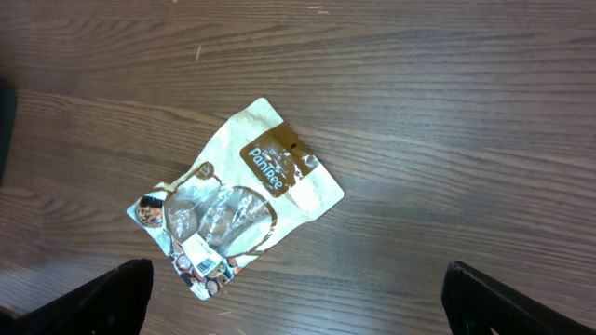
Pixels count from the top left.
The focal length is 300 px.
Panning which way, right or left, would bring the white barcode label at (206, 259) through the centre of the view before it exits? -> Left.
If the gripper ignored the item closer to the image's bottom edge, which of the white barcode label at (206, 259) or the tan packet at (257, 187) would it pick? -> The tan packet.
